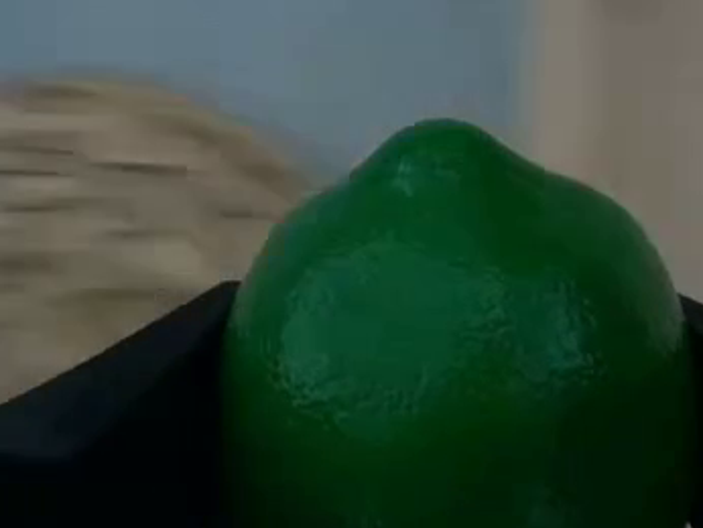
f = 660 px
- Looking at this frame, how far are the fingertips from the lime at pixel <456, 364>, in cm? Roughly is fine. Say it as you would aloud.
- Four centimetres
